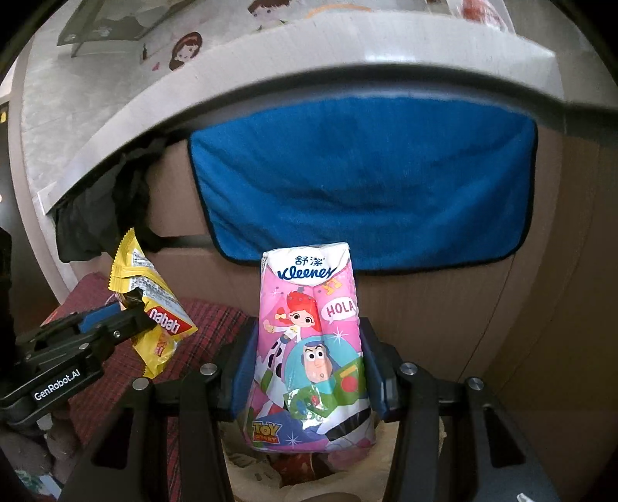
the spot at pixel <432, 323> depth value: 10.2 inches
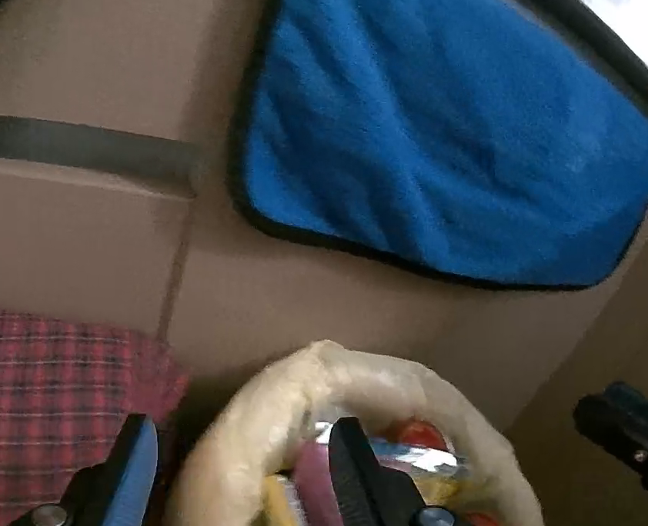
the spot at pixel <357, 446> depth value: 4.0 inches
